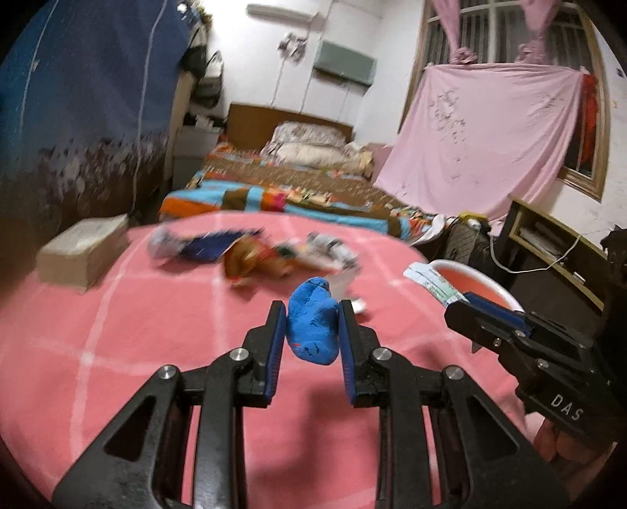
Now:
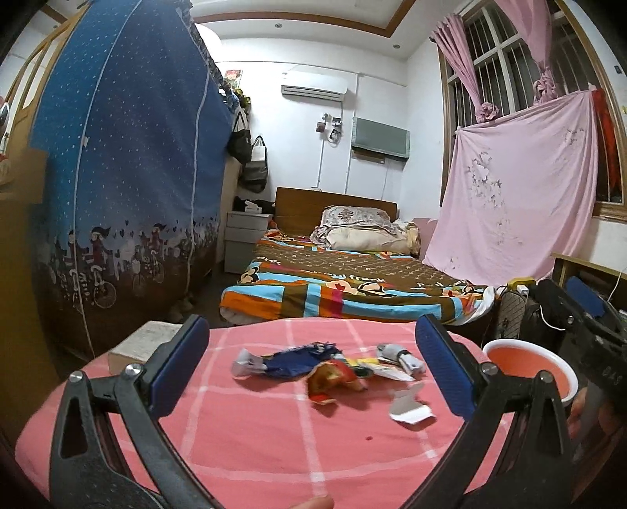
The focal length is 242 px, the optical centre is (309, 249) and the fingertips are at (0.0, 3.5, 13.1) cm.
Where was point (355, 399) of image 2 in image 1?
[276, 286]
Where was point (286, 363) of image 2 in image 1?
[207, 247]
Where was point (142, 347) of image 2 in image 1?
[69, 243]
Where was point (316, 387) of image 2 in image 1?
[235, 270]
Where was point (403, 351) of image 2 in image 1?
[335, 242]
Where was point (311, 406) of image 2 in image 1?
[227, 290]
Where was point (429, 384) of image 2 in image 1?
[367, 280]
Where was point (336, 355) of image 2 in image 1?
[257, 236]
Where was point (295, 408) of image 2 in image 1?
[209, 292]
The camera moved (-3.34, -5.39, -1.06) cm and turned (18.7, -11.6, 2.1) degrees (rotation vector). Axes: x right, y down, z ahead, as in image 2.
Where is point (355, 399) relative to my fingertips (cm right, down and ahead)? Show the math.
Same point in image 1: (276, 286)
Lens distortion: too large to triangulate
Estimated depth ≈ 22.3 cm
Right of the camera ≈ 5.0 cm
Down from the camera ≈ 16.4 cm
From the fingertips = (right, down, depth) - fingertips = (5.0, 16.4, 22.3) - (0.0, 3.5, 13.1) = (5.0, 12.9, 9.2) cm
Between the fingers? no
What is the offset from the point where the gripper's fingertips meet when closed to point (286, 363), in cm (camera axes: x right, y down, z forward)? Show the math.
Same point in image 1: (207, 247)
Lens distortion: too large to triangulate
Estimated depth ≈ 27.1 cm
Right of the camera ≈ -2.8 cm
Down from the camera ≈ 14.0 cm
From the fingertips = (right, down, depth) - fingertips = (-2.8, 14.0, 27.1) - (0.0, 3.5, 13.1) = (-2.8, 10.5, 14.0) cm
Between the fingers? no
